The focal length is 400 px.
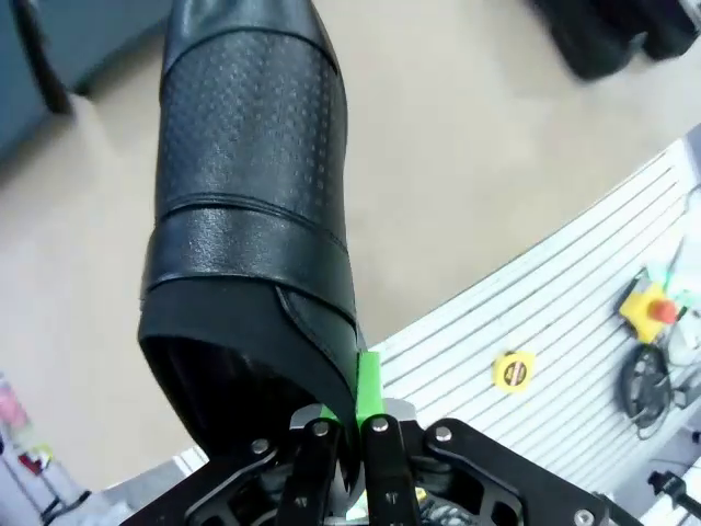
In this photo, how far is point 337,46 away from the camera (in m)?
0.353

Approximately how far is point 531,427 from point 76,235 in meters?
0.687

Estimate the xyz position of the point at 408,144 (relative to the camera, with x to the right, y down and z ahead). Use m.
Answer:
(0.053, -0.121, 0.371)

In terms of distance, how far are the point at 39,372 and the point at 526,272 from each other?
2.152 feet

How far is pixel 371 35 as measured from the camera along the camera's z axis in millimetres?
355

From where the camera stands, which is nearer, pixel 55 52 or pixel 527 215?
pixel 55 52

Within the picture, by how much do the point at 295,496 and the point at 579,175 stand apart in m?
0.444

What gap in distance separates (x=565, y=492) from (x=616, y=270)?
2.044ft

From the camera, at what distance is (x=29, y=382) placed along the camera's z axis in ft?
1.145

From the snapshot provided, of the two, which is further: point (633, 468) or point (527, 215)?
point (633, 468)

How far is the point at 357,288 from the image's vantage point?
0.380 m

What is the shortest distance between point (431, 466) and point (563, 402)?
602 millimetres

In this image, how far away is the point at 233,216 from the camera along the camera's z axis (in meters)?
0.105

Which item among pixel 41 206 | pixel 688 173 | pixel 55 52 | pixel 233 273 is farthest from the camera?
pixel 688 173

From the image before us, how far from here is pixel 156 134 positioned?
345 mm

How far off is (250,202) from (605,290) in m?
0.632

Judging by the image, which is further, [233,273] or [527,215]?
[527,215]

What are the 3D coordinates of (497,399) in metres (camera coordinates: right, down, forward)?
(0.220, 0.198, 0.556)

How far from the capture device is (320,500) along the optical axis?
77mm

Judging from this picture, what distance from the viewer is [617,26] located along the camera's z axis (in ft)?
0.973

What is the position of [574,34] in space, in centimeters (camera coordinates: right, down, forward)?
(23.9, -25.3, 32.9)

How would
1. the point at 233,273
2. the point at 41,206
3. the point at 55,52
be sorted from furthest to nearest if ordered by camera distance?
the point at 41,206, the point at 55,52, the point at 233,273

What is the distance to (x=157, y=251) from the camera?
10.6 cm
